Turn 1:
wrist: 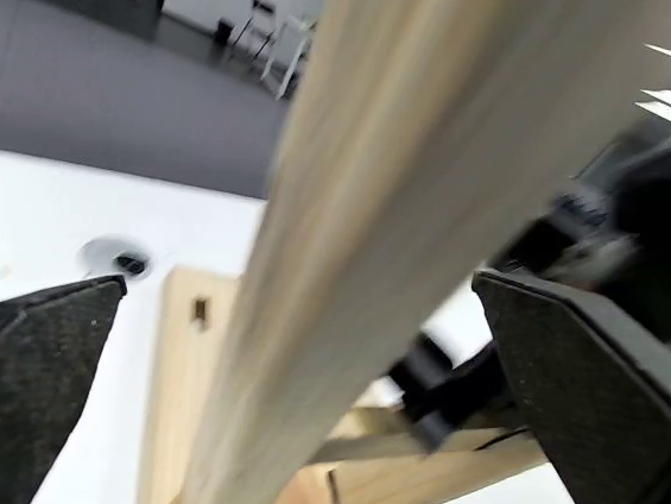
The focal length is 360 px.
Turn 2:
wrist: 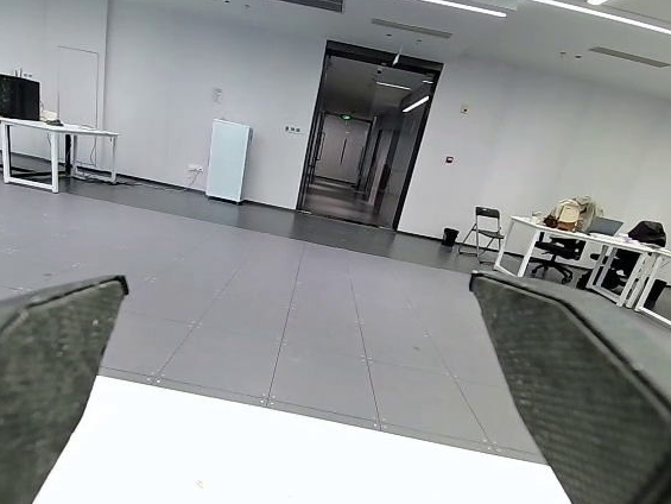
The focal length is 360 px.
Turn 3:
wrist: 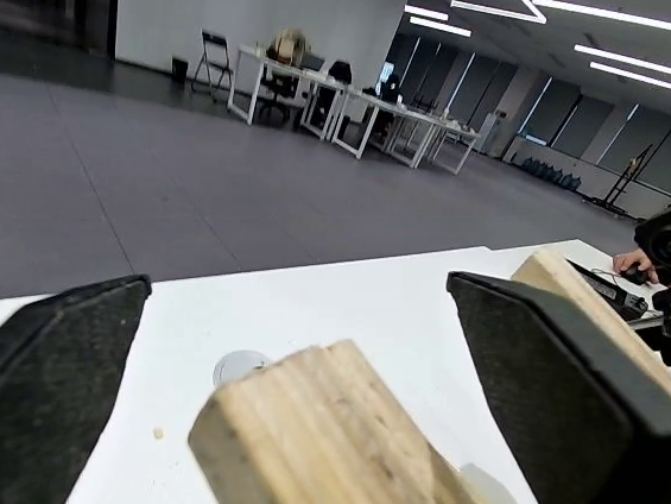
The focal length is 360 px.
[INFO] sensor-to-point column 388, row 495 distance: 67 mm
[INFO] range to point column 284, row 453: 65 mm
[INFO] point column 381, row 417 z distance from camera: 78 mm
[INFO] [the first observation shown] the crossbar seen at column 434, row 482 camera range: 181 mm
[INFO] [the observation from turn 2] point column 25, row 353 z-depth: 69 mm
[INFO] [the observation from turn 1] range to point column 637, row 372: 56 mm
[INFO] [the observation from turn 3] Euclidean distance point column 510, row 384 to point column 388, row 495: 32 mm
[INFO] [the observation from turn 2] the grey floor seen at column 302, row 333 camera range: 1892 mm
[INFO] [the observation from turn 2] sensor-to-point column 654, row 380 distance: 55 mm
